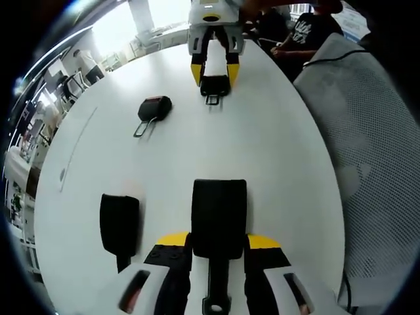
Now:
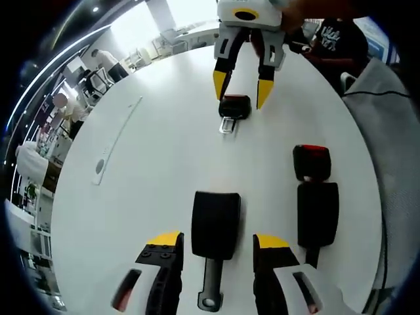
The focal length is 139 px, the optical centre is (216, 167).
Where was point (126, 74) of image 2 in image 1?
[102, 76]
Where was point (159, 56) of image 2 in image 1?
[135, 58]
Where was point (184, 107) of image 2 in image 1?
[118, 120]
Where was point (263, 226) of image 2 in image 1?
[154, 232]
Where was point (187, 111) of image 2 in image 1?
[118, 124]
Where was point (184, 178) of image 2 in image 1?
[106, 186]
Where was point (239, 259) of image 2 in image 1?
[138, 259]
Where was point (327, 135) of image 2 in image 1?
[247, 133]
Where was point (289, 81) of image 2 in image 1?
hidden
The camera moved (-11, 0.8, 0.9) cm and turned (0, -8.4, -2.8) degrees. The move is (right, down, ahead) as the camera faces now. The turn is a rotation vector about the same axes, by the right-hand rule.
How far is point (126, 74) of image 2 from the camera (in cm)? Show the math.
In image 1: (102, 76)
Lens distortion: too large to triangulate
Depth ≈ 225.9 cm
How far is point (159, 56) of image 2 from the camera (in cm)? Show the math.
In image 1: (135, 58)
Lens distortion: too large to triangulate
Depth ≈ 278.5 cm
